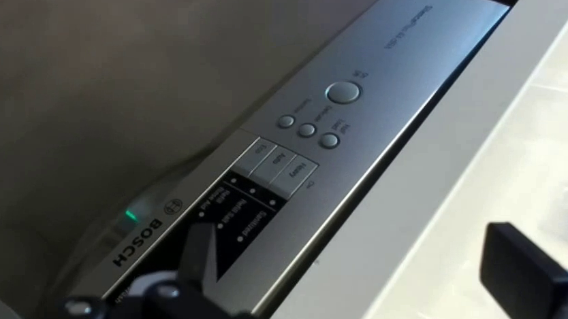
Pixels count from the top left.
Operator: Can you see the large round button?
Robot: Yes
